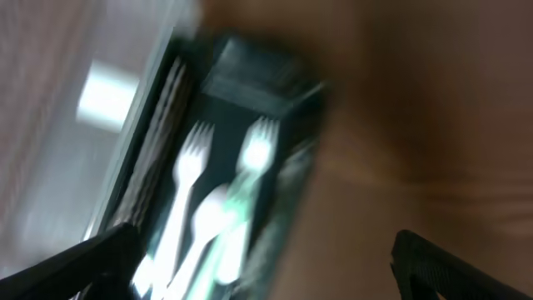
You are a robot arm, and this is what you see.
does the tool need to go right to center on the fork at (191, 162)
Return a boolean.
false
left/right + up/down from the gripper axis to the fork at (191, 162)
left 2.9 inches and down 2.1 inches
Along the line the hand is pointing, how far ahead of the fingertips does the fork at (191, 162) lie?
approximately 6.6 inches
